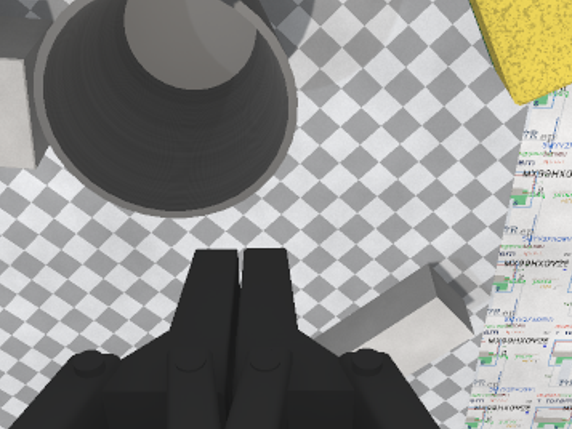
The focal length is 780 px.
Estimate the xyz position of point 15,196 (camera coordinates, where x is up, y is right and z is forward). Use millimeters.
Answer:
(9, -128, 368)

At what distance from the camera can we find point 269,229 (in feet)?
1.241

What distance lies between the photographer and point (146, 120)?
310mm

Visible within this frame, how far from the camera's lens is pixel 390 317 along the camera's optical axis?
38.0cm

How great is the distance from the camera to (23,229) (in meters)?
0.378

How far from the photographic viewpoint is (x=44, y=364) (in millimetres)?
424

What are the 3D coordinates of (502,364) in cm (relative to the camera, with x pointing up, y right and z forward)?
(-8.3, 11.9, 42.5)

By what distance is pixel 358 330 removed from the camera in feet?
1.286

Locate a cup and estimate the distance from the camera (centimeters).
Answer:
[167,88], 33.2 centimeters

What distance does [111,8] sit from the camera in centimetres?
29.6

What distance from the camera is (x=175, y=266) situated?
1.279 ft

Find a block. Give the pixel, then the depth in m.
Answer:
(406, 322), 0.374 m
